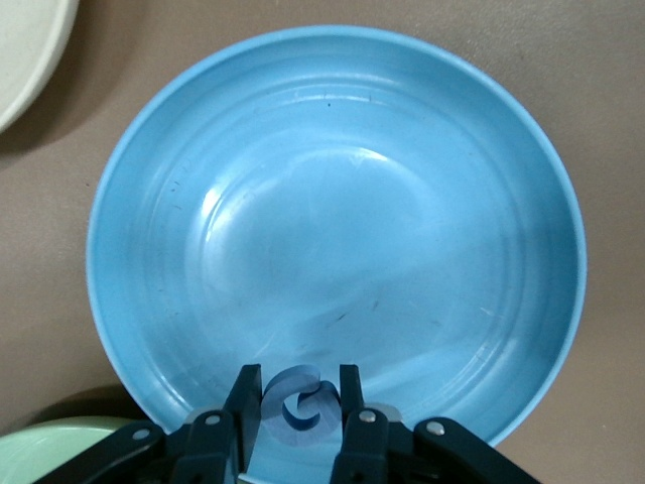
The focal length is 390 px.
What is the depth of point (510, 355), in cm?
17.0
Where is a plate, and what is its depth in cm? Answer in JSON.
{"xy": [333, 202], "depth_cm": 16.8}
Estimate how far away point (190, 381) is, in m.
0.185
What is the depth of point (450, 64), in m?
0.131
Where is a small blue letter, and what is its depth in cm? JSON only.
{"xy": [286, 405], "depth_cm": 15.5}
